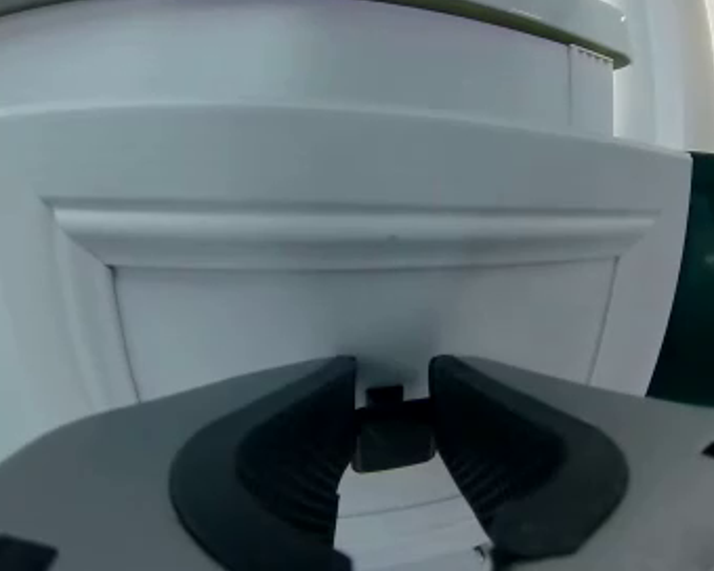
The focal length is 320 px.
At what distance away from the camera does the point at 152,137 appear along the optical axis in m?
0.078

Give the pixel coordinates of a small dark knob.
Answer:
(389, 441)

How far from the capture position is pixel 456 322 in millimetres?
111

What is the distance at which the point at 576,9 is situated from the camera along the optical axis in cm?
14.2

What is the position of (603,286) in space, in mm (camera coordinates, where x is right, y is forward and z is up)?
(102, 112, -5)

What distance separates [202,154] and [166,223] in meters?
0.024

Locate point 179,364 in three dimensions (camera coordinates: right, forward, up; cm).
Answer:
(-6.3, 11.0, -3.0)

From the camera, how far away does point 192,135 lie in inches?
3.13

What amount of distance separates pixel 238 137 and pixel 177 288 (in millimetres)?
52

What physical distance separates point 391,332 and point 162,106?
3.96 inches

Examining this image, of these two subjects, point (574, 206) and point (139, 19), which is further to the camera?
point (139, 19)

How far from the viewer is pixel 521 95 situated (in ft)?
0.542

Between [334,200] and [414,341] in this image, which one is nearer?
[334,200]

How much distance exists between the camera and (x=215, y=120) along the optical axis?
7.8 centimetres

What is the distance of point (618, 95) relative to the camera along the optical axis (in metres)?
0.770

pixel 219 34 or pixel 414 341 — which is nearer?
pixel 414 341

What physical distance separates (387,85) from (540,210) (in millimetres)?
117

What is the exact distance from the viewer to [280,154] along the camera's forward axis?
84mm
